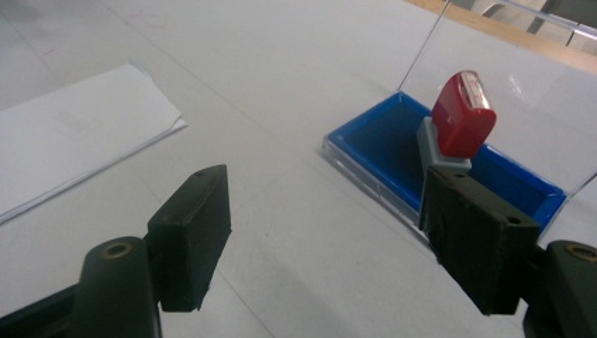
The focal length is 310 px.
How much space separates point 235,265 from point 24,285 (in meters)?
0.109

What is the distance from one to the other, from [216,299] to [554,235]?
0.211 metres

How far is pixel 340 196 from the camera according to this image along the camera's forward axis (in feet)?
0.666

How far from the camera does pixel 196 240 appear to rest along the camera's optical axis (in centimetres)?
7.3

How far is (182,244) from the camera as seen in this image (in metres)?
0.069

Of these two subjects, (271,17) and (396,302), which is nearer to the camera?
(396,302)

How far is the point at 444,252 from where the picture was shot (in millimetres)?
88

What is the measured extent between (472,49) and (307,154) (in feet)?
0.581

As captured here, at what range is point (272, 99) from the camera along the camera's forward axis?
0.859 feet

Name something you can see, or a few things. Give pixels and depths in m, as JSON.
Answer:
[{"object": "red-topped stamp", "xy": [459, 123], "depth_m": 0.163}]

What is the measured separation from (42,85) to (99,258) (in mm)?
281

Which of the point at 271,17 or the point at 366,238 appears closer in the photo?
the point at 366,238

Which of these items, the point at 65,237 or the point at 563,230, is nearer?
the point at 65,237

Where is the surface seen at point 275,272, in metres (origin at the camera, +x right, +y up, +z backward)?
(-0.013, -0.058, -0.171)

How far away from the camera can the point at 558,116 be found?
0.264 metres

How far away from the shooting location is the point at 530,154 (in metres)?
0.235

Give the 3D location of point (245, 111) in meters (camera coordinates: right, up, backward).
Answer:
(-0.043, 0.046, -0.250)

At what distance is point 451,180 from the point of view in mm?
89
